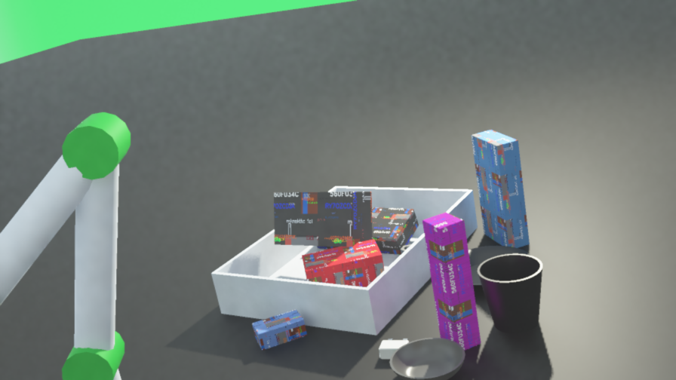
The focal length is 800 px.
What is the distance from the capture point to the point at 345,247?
4.317ft

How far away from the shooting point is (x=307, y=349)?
1175 millimetres

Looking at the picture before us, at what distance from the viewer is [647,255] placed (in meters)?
1.261

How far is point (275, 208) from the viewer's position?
1400mm

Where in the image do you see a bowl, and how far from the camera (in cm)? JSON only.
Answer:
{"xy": [428, 360], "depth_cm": 108.1}

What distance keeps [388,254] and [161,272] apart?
0.454 metres

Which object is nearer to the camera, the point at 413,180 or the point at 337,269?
the point at 337,269

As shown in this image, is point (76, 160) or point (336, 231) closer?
point (76, 160)

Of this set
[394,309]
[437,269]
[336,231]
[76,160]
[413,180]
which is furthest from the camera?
[413,180]

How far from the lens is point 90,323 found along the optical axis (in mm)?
910

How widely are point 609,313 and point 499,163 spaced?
31.6cm

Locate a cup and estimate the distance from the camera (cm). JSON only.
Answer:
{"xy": [514, 295], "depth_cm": 108.2}

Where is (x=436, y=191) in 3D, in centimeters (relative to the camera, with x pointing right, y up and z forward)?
(18.5, -0.2, 150.0)

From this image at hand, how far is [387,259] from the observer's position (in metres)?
1.418

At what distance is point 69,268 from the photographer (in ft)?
5.478

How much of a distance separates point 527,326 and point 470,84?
1.617 m

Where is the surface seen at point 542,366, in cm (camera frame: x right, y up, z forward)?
(26.2, -22.7, 102.6)

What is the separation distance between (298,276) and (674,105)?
3.741 feet

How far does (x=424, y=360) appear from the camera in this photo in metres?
1.081

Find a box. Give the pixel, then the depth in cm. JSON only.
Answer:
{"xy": [322, 218], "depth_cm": 134.5}
